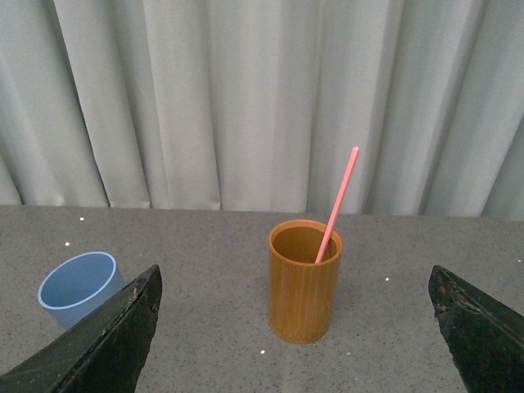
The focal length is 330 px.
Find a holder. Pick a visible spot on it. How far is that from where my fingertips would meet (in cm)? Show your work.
Where the fingertips would meet: pixel (287, 273), depth ≈ 10.0 cm
Holder: pixel (304, 282), depth ≈ 34.3 cm
Forward = object depth − fingertip depth = 34.3 − 10.0 = 24.3 cm
Right of the fingertips ≈ 3.7 cm
Down from the fingertips ≈ 6.4 cm
Distance = √(forward² + right² + down²) = √(24.3² + 3.7² + 6.4²) = 25.4 cm
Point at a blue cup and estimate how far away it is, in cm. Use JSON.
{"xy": [78, 285], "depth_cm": 37.8}
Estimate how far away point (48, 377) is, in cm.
5.9
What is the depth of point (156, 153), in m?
0.61
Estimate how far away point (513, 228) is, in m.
0.60
